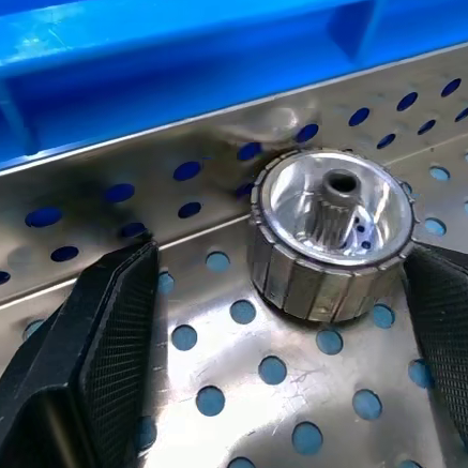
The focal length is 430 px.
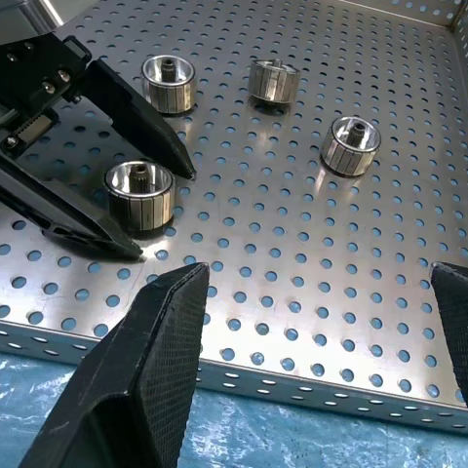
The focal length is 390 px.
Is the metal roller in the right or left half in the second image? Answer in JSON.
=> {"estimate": "left"}
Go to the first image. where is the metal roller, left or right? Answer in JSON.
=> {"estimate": "right"}
